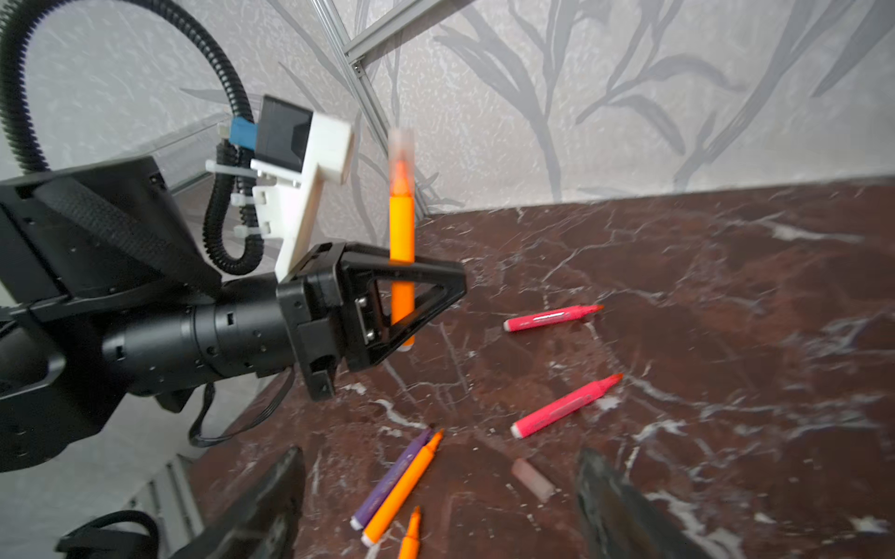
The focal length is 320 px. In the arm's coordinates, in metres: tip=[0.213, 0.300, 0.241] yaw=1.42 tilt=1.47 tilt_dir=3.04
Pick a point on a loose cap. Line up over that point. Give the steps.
Loose cap: at (532, 478)
Going straight down, the gripper lands: below the image
Gap right in the image ~ -0.008 m
Gap up in the image ~ 0.095 m
Image right, in the arm's axes = (cos(yaw), sin(yaw)) = (cos(1.42), sin(1.42)) = (0.150, 0.989)
Image up, in the arm's axes = (-sin(yaw), cos(yaw)) = (-0.989, 0.150)
Move = gap right * image right + gap up * image up = -0.008 * (0.150, 0.989) + 0.095 * (-0.989, 0.150) = (-0.095, 0.006) m
Target = tip + move = (0.213, 0.300) + (-0.095, 0.006) = (0.118, 0.306) m
Length of the move = sqrt((-0.095)**2 + 0.006**2) = 0.095 m
Lined up already (within 0.02 m)? 0.095 >= 0.02, so no
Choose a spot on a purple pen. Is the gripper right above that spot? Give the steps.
Purple pen: at (392, 476)
Going straight down, the gripper lands: below the image
Gap right in the image ~ -0.153 m
Gap up in the image ~ 0.126 m
Image right, in the arm's axes = (cos(yaw), sin(yaw)) = (cos(1.42), sin(1.42)) = (0.150, 0.989)
Image up, in the arm's axes = (-sin(yaw), cos(yaw)) = (-0.989, 0.150)
Move = gap right * image right + gap up * image up = -0.153 * (0.150, 0.989) + 0.126 * (-0.989, 0.150) = (-0.148, -0.132) m
Target = tip + move = (0.213, 0.300) + (-0.148, -0.132) = (0.065, 0.168) m
Length of the move = sqrt((-0.148)**2 + (-0.132)**2) = 0.198 m
Lined up (within 0.02 m)? 0.198 >= 0.02, so no
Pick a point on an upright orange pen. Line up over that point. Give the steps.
Upright orange pen: at (401, 226)
Going straight down, the gripper lands: below the image
Gap right in the image ~ -0.010 m
Gap up in the image ~ 0.128 m
Image right, in the arm's axes = (cos(yaw), sin(yaw)) = (cos(1.42), sin(1.42)) = (0.150, 0.989)
Image up, in the arm's axes = (-sin(yaw), cos(yaw)) = (-0.989, 0.150)
Move = gap right * image right + gap up * image up = -0.010 * (0.150, 0.989) + 0.128 * (-0.989, 0.150) = (-0.128, 0.009) m
Target = tip + move = (0.213, 0.300) + (-0.128, 0.009) = (0.085, 0.309) m
Length of the move = sqrt((-0.128)**2 + 0.009**2) = 0.128 m
Lined up already (within 0.02 m)? 0.128 >= 0.02, so no
